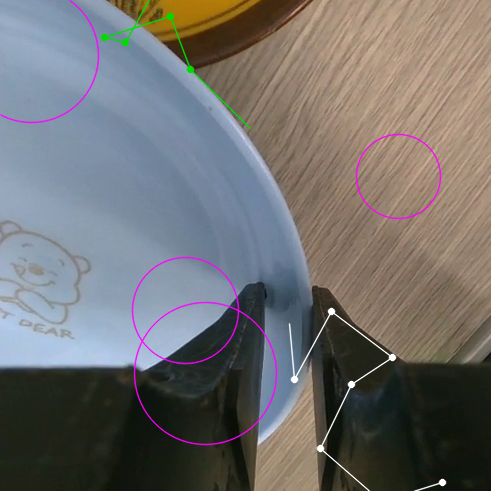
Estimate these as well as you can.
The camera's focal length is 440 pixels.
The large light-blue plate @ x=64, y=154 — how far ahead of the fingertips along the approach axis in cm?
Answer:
2.2
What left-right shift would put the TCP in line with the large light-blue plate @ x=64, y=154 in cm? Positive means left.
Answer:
6.6
